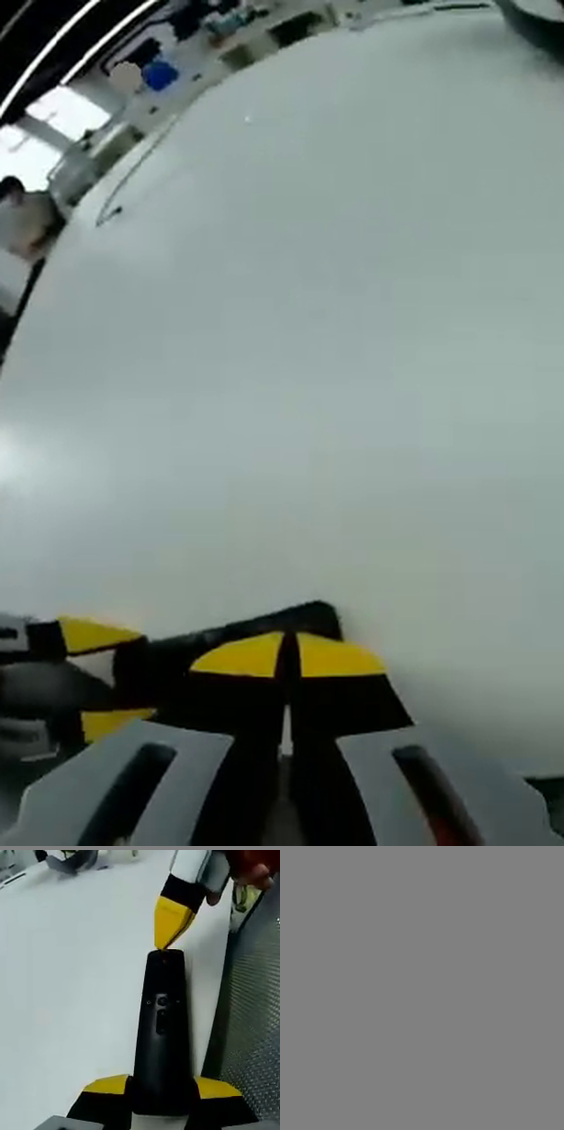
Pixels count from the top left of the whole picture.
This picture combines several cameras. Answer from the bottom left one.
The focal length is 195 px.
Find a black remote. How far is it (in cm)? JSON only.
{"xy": [162, 1037], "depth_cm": 11.8}
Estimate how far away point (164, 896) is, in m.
0.142
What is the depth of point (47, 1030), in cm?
15.1
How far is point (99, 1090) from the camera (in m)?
0.082
